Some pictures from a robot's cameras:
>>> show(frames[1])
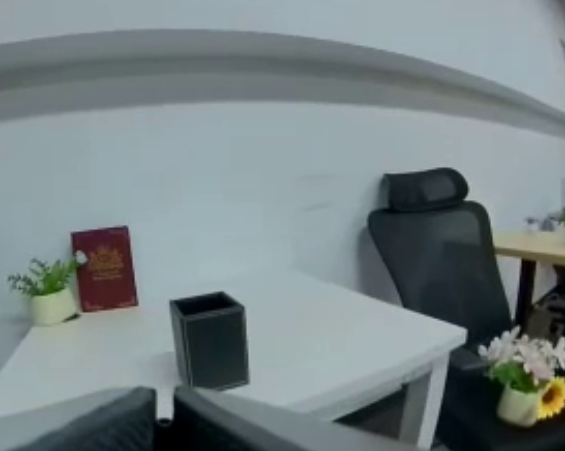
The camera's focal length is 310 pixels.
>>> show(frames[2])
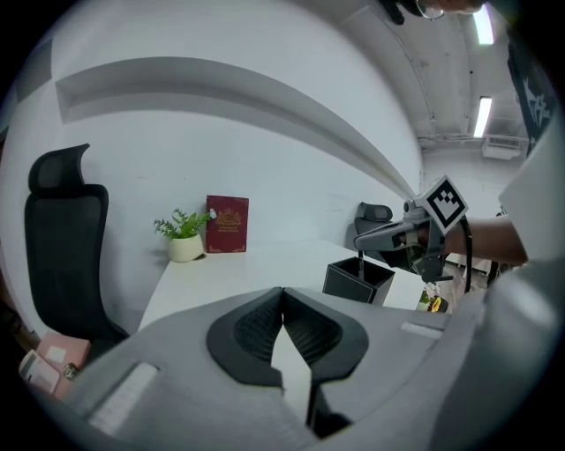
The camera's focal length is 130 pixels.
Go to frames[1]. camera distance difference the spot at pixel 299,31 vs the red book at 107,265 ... 7 inches
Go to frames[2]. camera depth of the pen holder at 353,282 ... 7 inches
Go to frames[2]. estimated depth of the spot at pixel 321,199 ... 32 inches
